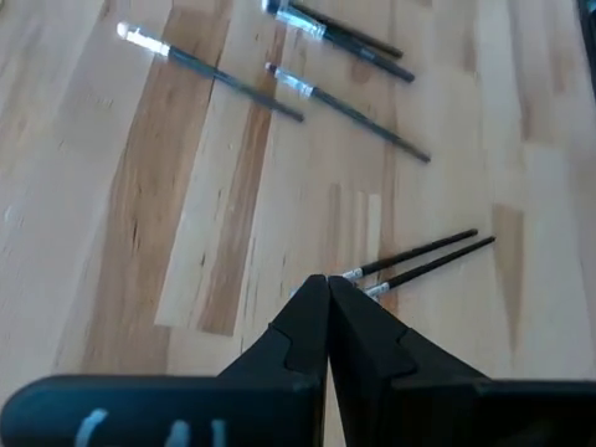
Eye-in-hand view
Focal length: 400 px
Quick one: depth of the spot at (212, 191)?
25.7 centimeters
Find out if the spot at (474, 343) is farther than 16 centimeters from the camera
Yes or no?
yes
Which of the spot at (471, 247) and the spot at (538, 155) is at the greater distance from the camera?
the spot at (538, 155)
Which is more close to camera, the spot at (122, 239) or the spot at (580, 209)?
the spot at (122, 239)
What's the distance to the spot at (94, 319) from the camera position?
21.3 centimeters
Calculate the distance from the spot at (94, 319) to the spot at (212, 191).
10.0 centimeters
